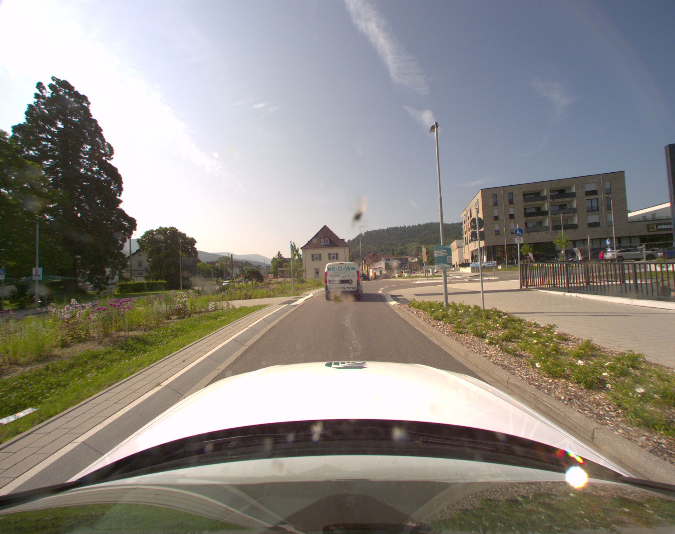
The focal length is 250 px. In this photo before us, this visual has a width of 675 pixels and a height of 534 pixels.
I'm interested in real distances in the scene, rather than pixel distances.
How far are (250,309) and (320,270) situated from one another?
53040mm

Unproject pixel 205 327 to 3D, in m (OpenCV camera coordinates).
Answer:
(-3.67, 1.65, 6.80)

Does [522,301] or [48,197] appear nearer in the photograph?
[522,301]

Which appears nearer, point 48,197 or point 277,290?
point 277,290

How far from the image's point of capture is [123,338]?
5722mm

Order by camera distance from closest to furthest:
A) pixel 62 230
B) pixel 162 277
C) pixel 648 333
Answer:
1. pixel 648 333
2. pixel 62 230
3. pixel 162 277

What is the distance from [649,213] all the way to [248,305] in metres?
78.9

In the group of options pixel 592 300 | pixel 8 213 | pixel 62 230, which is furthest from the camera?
pixel 62 230

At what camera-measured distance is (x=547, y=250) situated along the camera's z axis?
52161mm

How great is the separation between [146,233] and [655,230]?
11951 cm

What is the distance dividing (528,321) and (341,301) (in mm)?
7298

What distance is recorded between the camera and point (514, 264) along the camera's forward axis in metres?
48.8

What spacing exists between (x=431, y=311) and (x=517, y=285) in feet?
36.2

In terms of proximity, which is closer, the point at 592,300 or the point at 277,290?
the point at 592,300

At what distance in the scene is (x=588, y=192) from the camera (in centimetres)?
4883

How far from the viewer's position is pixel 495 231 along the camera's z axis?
174 ft

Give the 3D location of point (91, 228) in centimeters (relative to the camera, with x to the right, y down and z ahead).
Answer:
(-3522, -519, 3540)

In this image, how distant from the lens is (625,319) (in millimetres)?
6223

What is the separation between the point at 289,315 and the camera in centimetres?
838

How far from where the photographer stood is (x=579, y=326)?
600 cm

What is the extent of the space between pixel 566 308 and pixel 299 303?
9.52 metres

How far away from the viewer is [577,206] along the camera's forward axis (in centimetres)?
4927

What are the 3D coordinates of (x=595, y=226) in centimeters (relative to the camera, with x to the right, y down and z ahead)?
(4844, -728, 4825)
